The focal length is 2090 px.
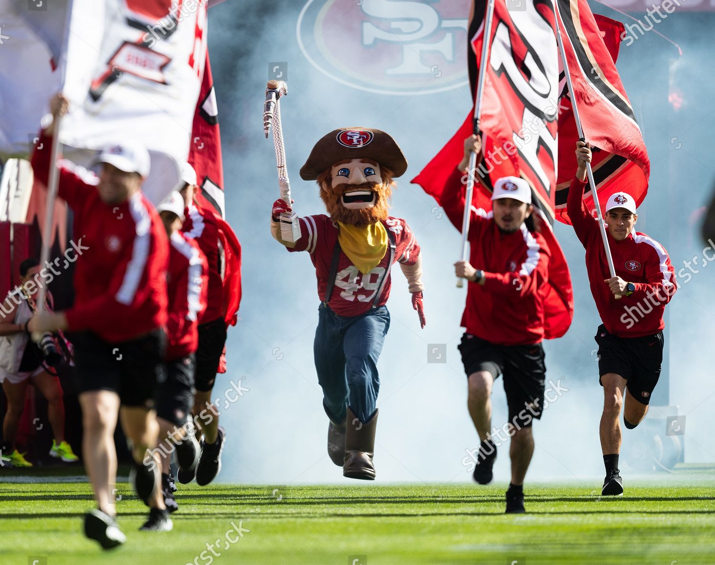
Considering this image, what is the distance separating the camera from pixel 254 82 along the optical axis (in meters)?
18.9

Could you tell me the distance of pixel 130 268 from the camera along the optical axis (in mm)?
8375

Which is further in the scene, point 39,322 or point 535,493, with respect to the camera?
point 535,493

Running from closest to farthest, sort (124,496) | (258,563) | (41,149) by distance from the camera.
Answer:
(258,563), (41,149), (124,496)

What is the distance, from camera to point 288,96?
19.3 meters

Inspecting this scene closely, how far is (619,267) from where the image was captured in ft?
45.8

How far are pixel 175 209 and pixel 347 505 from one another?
8.59 feet

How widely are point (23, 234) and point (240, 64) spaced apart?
2.58 m

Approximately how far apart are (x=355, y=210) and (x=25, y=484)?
3515 mm

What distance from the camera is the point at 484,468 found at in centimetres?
1168

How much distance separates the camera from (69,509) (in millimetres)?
11672

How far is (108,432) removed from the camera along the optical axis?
330 inches

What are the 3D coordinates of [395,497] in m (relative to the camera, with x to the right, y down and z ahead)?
(0.26, 1.44, 14.05)

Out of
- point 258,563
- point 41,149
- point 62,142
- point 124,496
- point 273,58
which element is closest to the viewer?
point 258,563

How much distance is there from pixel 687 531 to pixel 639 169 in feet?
19.9

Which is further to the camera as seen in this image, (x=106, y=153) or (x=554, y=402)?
(x=554, y=402)

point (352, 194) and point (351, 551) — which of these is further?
point (352, 194)

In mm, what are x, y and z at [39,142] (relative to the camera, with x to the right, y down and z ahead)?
(-1422, -628, 9375)

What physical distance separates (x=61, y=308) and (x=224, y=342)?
15.2 ft

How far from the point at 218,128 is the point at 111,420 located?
20.3ft

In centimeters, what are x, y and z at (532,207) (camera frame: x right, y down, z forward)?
(100, -43, 1196)

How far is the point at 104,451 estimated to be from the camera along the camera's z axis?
27.4 feet

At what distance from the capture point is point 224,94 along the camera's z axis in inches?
742
